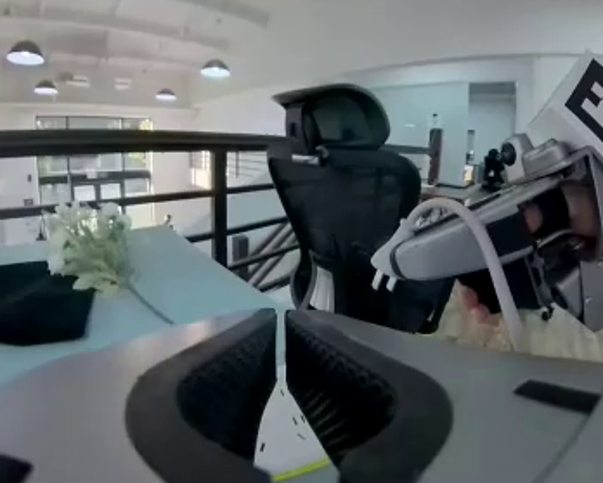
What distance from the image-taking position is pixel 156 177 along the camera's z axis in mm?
5411

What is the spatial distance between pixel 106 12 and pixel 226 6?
2294 mm

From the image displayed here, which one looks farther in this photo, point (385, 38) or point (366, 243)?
point (385, 38)

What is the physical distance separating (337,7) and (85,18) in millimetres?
4484

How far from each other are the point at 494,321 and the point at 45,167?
7.411 metres

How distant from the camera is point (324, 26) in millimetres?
3316

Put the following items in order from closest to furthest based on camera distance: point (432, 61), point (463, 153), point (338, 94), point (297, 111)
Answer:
point (338, 94), point (297, 111), point (432, 61), point (463, 153)

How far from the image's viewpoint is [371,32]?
2.936 meters

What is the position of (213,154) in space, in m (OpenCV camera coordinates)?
(-0.339, -0.328, 0.932)

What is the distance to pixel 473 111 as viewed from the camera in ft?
12.896

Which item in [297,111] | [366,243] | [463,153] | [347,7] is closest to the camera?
[297,111]

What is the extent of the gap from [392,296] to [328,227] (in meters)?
0.275

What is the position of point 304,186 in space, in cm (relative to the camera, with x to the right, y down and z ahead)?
(0.9, -16.3, 76.0)

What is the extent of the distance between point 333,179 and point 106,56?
627.5 cm

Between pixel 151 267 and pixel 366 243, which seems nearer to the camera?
pixel 151 267

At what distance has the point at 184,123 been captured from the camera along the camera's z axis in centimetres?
594.6

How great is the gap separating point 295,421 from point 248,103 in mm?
5527

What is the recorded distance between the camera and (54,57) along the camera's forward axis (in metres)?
3.057

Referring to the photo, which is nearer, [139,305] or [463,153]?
[139,305]

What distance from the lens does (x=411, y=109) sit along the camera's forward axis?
4.307 m

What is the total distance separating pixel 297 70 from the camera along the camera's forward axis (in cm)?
386.5

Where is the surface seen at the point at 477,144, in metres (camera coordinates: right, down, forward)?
(3.244, -1.606, 4.088)

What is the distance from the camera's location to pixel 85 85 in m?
3.882
